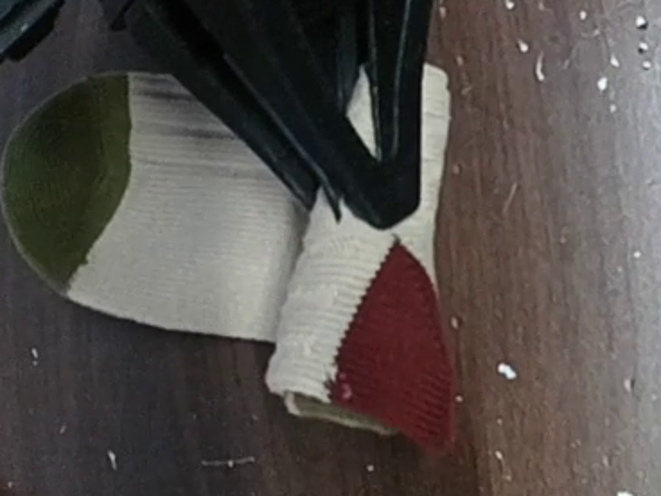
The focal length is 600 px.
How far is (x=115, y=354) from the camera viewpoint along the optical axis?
191 mm

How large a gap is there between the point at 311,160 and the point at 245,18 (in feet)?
0.122

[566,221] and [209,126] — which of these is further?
[209,126]

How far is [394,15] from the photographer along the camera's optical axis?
0.450 ft

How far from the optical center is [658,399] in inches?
5.68

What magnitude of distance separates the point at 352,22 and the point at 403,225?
0.052m

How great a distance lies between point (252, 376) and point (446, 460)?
0.061 m

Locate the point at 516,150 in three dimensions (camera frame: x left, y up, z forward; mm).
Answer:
(-52, 27, 162)

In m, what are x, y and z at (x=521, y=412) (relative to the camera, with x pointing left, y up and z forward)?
(-0.051, -0.045, 0.155)

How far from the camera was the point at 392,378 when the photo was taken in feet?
0.419

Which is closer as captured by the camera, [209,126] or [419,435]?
[419,435]

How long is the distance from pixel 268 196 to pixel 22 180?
0.247ft

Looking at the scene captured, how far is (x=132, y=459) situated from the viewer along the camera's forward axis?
0.612ft

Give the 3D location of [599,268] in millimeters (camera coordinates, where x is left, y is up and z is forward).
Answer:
(-72, -6, 152)

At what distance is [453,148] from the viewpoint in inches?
6.60

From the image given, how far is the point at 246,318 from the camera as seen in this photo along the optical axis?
0.583ft

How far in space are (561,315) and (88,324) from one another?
15.1cm

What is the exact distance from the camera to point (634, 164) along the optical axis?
0.498 feet

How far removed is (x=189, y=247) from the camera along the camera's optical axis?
0.183 metres

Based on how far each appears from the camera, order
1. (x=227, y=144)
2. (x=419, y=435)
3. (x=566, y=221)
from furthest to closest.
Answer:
(x=227, y=144), (x=566, y=221), (x=419, y=435)

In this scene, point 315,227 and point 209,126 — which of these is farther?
point 209,126

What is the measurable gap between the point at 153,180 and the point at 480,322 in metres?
0.108

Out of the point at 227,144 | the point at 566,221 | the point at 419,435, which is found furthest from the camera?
the point at 227,144
